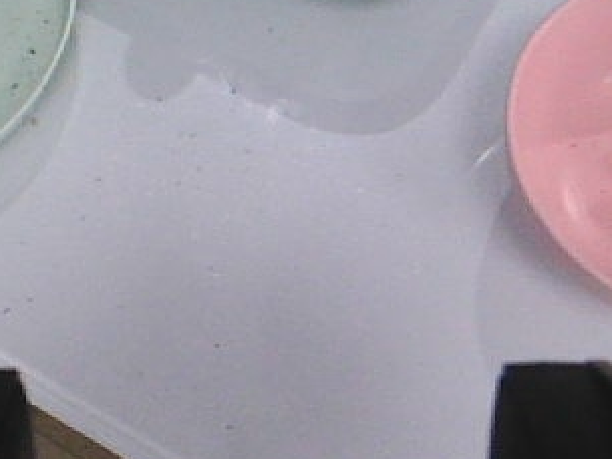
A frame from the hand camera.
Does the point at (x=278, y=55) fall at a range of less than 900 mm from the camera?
yes
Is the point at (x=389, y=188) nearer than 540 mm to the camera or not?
yes
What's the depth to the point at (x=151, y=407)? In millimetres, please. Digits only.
358
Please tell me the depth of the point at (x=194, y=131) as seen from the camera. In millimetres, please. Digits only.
397
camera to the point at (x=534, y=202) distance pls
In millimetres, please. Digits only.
328
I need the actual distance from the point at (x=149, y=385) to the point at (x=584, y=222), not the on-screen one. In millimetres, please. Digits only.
171
